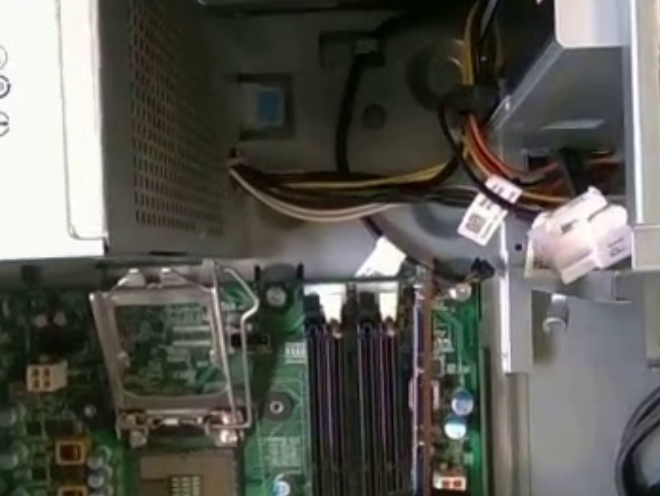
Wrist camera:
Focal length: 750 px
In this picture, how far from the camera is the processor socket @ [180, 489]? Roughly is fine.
Around 0.30m.
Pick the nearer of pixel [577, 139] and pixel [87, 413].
That would be pixel [577, 139].
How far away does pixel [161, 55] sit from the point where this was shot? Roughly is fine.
Around 0.20m.
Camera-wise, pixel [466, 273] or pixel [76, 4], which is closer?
The closer one is pixel [76, 4].
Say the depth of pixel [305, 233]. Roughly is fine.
I'd estimate 0.30m.
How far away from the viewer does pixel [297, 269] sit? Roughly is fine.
Maybe 0.30m.
